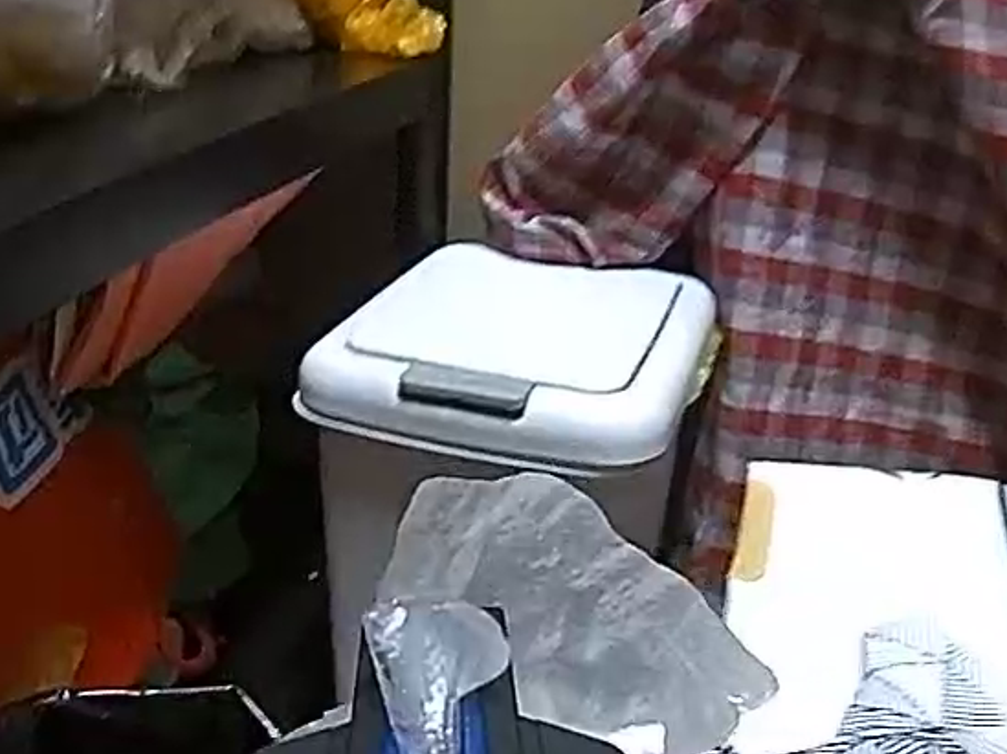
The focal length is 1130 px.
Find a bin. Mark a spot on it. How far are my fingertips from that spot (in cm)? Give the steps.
Where the fingertips would meet: at (436, 693), depth ≈ 12.9 cm
Bin: at (481, 364), depth ≈ 57.1 cm
Ahead = object depth − fingertip depth = 57.1 − 12.9 = 44.2 cm
Right of the fingertips ≈ 2.6 cm
Down from the fingertips ≈ -4.6 cm
Total distance = √(ahead² + right² + down²) = √(44.2² + 2.6² + (-4.6)²) = 44.5 cm
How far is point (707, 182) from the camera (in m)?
0.68
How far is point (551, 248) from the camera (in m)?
0.71
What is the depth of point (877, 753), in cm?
35.8
